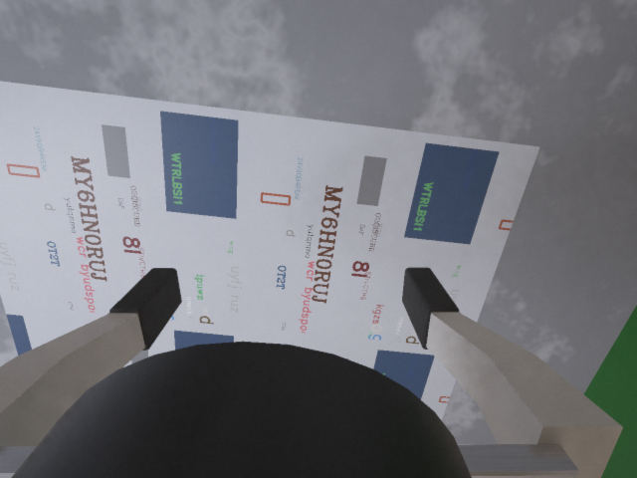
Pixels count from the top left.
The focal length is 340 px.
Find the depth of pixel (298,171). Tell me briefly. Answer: Roughly 17.9 cm from the viewpoint.
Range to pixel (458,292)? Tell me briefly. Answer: Looks like 20.8 cm.
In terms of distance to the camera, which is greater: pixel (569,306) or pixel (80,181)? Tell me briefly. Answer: Farther: pixel (569,306)
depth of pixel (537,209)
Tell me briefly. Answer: Close to 18.7 cm.
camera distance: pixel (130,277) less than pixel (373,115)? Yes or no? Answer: No.
